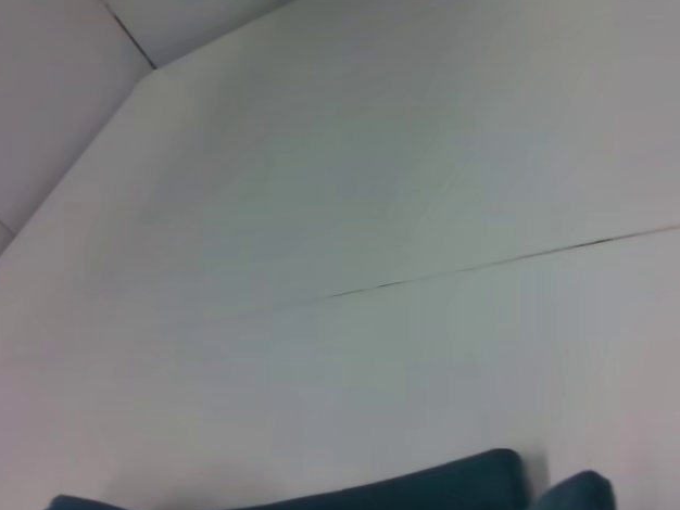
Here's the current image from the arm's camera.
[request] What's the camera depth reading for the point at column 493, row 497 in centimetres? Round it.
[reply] 25
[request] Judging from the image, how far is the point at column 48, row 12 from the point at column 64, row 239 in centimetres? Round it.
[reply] 39
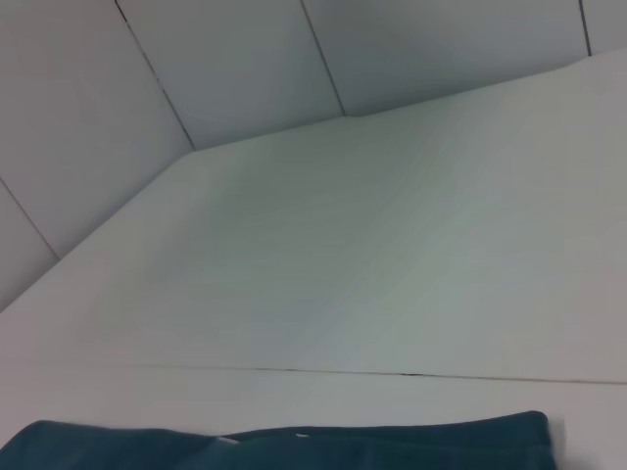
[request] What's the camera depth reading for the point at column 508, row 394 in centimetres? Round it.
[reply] 39
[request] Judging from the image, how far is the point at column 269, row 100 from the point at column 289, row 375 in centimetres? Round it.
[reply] 69
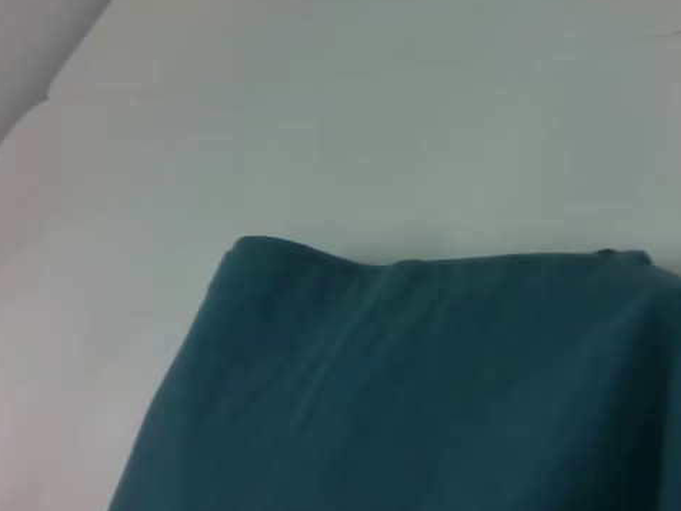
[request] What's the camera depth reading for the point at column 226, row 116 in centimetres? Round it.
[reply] 53
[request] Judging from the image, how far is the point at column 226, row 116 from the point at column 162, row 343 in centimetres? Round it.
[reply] 16
